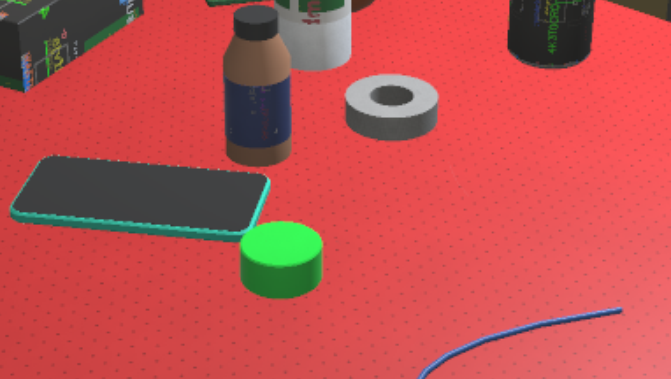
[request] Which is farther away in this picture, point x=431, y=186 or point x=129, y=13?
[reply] point x=129, y=13
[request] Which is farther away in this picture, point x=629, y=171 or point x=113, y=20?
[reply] point x=113, y=20
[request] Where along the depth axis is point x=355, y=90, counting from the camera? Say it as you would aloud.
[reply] one hundred nineteen centimetres
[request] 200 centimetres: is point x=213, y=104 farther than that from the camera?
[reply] no
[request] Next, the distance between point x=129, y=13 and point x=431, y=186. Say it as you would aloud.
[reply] thirty-four centimetres
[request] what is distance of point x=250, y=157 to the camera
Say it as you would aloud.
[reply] one hundred thirteen centimetres
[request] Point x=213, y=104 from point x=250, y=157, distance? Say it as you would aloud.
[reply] ten centimetres
